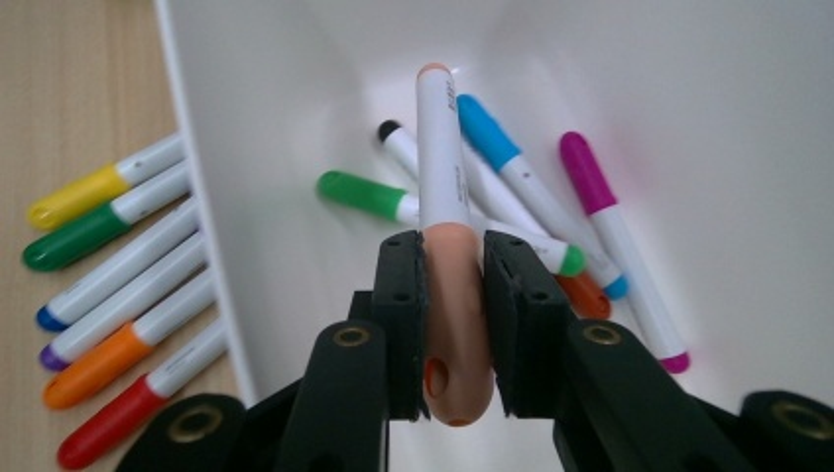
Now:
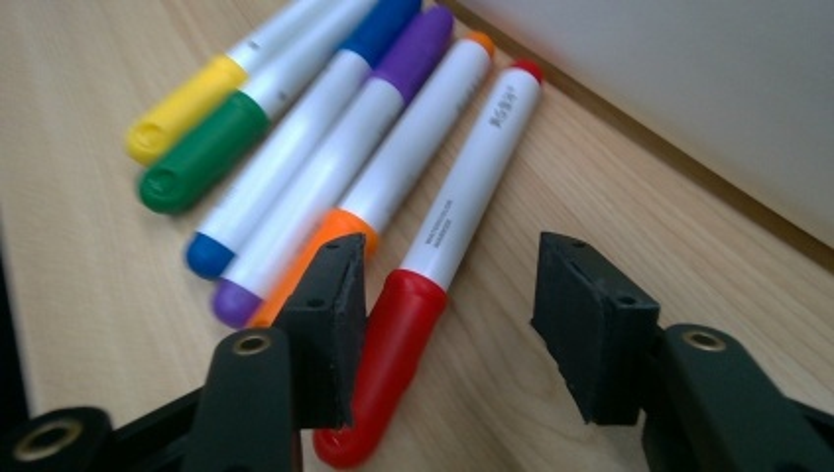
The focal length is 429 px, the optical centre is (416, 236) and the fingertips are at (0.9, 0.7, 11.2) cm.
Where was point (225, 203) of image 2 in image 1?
[68, 290]
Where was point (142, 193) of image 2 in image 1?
[24, 259]
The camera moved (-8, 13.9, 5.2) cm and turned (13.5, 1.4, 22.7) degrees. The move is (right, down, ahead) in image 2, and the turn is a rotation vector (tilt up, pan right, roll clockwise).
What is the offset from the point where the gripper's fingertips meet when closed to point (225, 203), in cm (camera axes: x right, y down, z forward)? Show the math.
Same point in image 1: (68, 290)
Lens distortion: small
Without the rotation = (68, 290) rotated by (-13.5, -1.4, -22.7) degrees = (89, 551)
Shift in y = 551 - 203 = 348 px
Pixels from centre = 551 - 236 = 315 px
Depth = (focal length × move down - pixels from centre × move ahead) / shift = (429 × 13.9 - 315 × 5.2) / 348 = (5963.1 - 1638) / 348 = 4325.1 / 348 = 12.4 cm
Right of the camera = (x - centre x) × depth / focal length = (225 - 416) × 12.4 / 429 = -5.5 cm
Down from the camera = (y - centre y) × depth / focal length = (203 - 236) × 12.4 / 429 = -1.0 cm
From the fingertips = (right, down, depth) - fingertips = (-5.5, -1.0, 12.4) - (0.9, 0.7, 11.2) = (-6.4, -1.7, 1.2) cm
Between the fingers? no
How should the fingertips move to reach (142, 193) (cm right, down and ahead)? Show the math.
Same point in image 1: (24, 259)
Lens distortion: small
Without the rotation = (24, 259) rotated by (-13.5, -1.4, -22.7) degrees = (33, 536)
Shift in y = 536 - 193 = 343 px
Pixels from centre = 536 - 236 = 300 px
Depth = (focal length × move down - pixels from centre × move ahead) / shift = (429 × 13.9 - 300 × 5.2) / 343 = (5963.1 - 1560) / 343 = 4403.1 / 343 = 12.8 cm
Right of the camera = (x - centre x) × depth / focal length = (142 - 416) × 12.8 / 429 = -8.2 cm
Down from the camera = (y - centre y) × depth / focal length = (193 - 236) × 12.8 / 429 = -1.3 cm
From the fingertips = (right, down, depth) - fingertips = (-8.2, -1.3, 12.8) - (0.9, 0.7, 11.2) = (-9.1, -2.0, 1.6) cm
Between the fingers? no
